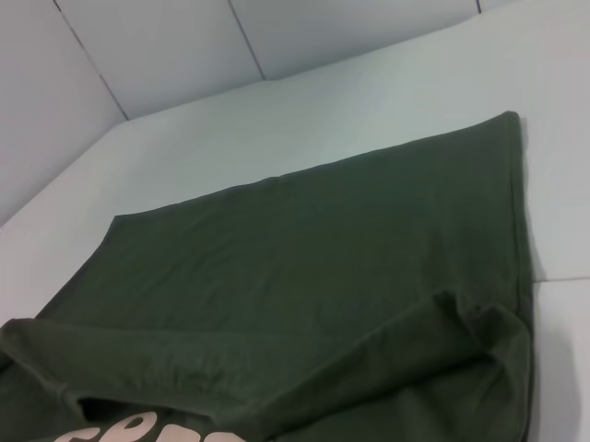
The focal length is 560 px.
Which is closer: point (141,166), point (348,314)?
point (348,314)
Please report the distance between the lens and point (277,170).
69.1 cm
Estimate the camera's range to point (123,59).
113.4 cm
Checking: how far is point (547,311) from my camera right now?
34.9 cm
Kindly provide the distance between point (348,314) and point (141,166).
61.3 cm
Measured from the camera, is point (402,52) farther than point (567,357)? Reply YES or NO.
YES
